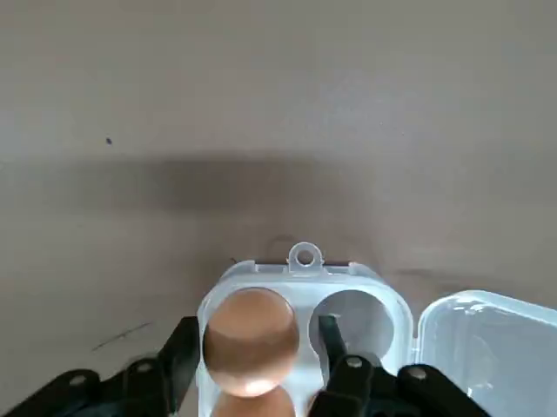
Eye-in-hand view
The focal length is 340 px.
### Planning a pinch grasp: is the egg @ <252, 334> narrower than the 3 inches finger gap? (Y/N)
Y

